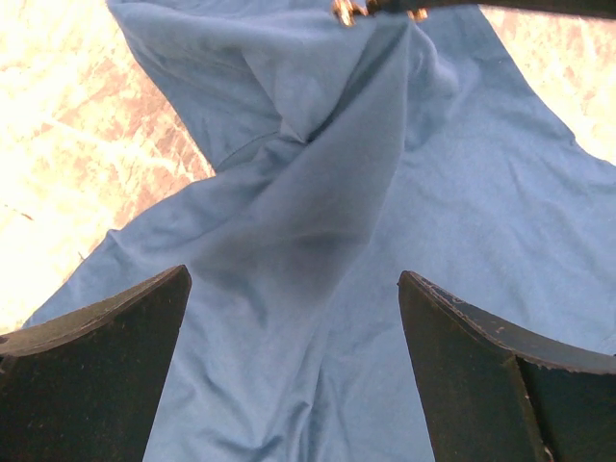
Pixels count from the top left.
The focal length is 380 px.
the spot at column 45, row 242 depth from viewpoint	28 cm
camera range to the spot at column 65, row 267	28 cm
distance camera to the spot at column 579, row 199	35 cm
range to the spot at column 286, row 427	29 cm
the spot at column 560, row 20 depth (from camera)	36 cm
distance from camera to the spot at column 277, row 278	29 cm
